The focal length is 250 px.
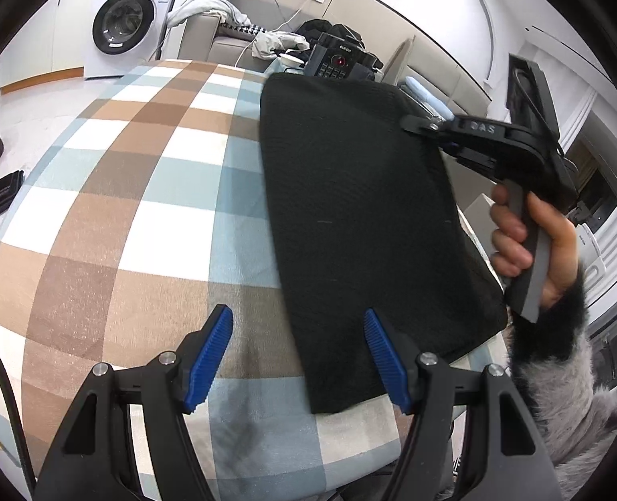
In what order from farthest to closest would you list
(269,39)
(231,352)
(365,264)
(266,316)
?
1. (269,39)
2. (365,264)
3. (266,316)
4. (231,352)

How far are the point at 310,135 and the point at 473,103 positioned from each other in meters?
4.093

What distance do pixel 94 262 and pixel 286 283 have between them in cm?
13.2

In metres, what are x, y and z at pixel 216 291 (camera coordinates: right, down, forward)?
(-0.057, 0.026, 0.146)

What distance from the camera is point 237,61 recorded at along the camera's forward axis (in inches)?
43.93

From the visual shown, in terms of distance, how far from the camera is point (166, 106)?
9.55 inches

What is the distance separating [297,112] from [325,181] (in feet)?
0.314

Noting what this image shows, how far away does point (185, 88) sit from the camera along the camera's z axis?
289 millimetres

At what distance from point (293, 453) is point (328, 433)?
0.026m

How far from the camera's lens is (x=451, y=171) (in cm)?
77.2

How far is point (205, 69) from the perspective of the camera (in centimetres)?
37.5

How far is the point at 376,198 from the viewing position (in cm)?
20.8

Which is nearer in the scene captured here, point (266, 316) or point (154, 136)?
point (266, 316)

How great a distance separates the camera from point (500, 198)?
17.7 centimetres

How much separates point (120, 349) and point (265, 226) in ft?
0.458

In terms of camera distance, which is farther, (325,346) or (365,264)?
(365,264)

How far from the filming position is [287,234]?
0.599 ft

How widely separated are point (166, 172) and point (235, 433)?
0.662 ft

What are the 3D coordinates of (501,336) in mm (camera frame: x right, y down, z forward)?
(295, 131, 275)

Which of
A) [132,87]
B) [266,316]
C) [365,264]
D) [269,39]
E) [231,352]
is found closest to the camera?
[231,352]

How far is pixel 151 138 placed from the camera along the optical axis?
0.198 metres

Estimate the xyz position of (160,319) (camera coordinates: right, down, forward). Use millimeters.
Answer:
(-84, 40, 119)
